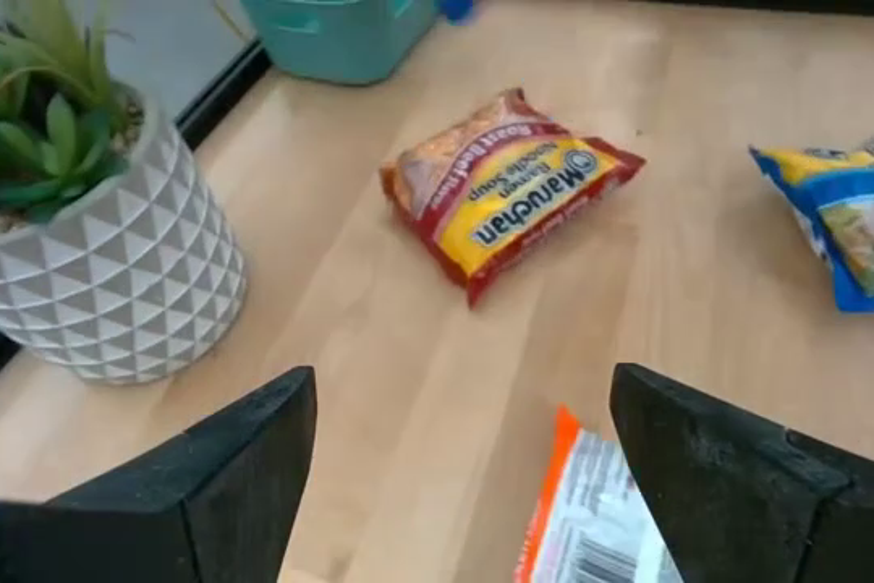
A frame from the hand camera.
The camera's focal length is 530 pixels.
Question: If the image were mirrored left to right before planning, on which side, left or right, would the blue-yellow packet seen at (861, 193) appear?
Answer: left

Question: If you subtract the horizontal image position of the blue-yellow packet seen at (861, 193) from that of the potted green plant seen at (67, 229), measured from the left edge, is the result positive?
Answer: no

Question: If I flick the potted green plant seen at (67, 229) sideways toward whichever left-or-right border of the image is farthest, does it go right or left?
Answer: right

